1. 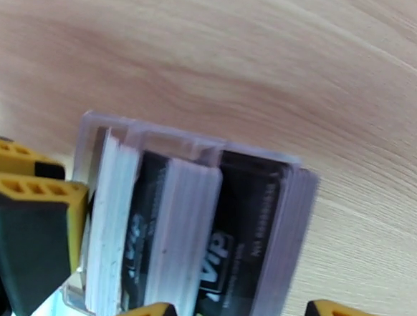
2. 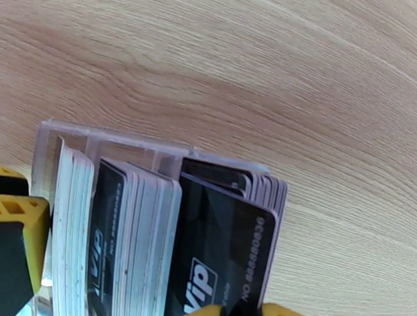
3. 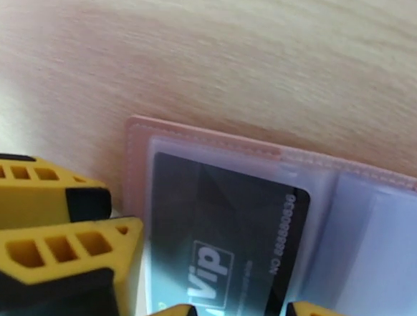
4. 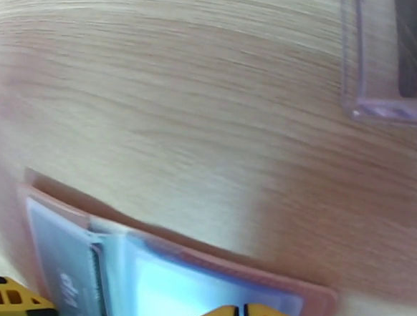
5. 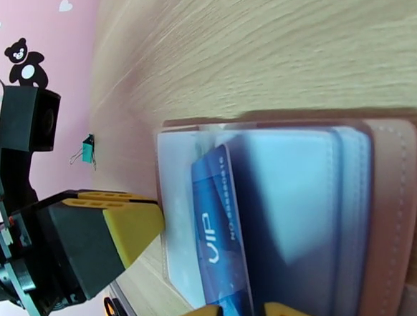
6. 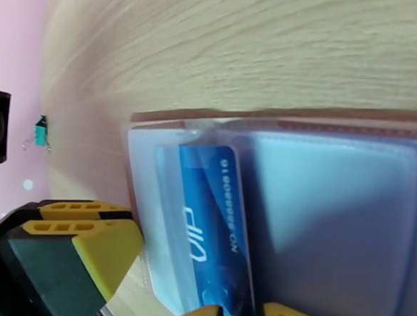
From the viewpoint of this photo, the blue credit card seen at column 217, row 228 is 9.1 centimeters away.
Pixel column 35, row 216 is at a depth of 15.7 centimeters.
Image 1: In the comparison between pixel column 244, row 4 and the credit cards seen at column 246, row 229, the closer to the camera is the credit cards seen at column 246, row 229.
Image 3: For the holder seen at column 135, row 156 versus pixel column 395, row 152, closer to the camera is pixel column 395, row 152.
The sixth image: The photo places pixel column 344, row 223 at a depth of 6.8 centimeters.
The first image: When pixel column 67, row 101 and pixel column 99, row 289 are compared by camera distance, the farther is pixel column 67, row 101.
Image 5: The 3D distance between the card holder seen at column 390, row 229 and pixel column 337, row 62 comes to 4.8 centimeters.
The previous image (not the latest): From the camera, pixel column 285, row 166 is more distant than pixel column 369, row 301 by 2.5 centimeters.
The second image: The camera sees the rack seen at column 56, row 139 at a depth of 15.9 centimeters.
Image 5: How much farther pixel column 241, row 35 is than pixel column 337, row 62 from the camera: 3.9 centimeters.
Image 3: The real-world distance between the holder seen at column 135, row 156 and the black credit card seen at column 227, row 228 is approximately 4.6 centimeters.
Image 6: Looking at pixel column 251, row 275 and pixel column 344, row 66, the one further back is pixel column 251, row 275.
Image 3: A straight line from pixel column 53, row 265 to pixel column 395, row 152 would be 10.0 centimeters long.
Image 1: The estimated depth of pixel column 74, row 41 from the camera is 17.5 centimeters.
